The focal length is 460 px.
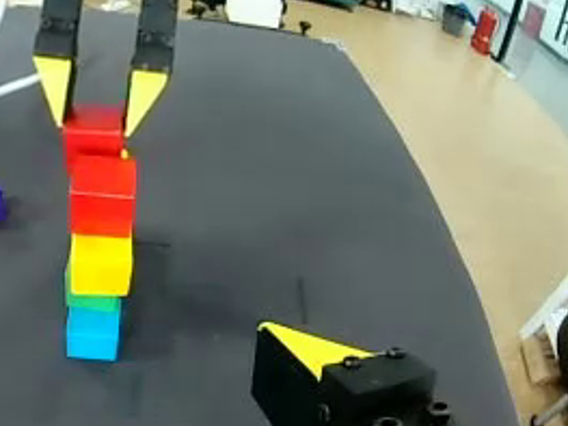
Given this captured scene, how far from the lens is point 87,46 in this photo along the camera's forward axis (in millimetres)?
540

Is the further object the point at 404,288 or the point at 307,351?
the point at 404,288

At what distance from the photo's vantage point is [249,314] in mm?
316

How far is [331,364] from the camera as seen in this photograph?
0.08m

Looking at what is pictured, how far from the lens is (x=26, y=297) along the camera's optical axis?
0.27m

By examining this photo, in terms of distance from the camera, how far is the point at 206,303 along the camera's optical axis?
1.019 ft

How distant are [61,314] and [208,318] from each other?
0.10 m

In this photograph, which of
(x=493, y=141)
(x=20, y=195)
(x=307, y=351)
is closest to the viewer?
(x=307, y=351)

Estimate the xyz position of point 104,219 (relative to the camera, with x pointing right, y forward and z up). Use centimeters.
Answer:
(-8.4, 20.4, -0.4)

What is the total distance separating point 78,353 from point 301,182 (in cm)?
26.5

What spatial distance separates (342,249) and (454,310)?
4.64 inches

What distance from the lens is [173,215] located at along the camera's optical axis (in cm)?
36.4

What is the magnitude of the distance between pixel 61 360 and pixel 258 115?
1.151ft

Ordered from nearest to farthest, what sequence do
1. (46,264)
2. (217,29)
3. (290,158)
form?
1. (46,264)
2. (290,158)
3. (217,29)

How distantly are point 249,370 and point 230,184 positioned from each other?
18.2 centimetres

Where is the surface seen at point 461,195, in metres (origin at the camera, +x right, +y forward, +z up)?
(0.805, 1.933, 0.056)

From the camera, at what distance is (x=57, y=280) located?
284mm

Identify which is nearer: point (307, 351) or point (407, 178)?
point (307, 351)

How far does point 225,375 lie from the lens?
276 mm

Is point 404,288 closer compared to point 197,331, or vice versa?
point 197,331

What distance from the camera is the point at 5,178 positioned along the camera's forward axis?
1.094 feet

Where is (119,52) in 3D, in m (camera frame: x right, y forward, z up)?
(-0.208, 0.548, 0.212)

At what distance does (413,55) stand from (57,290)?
332.5 centimetres
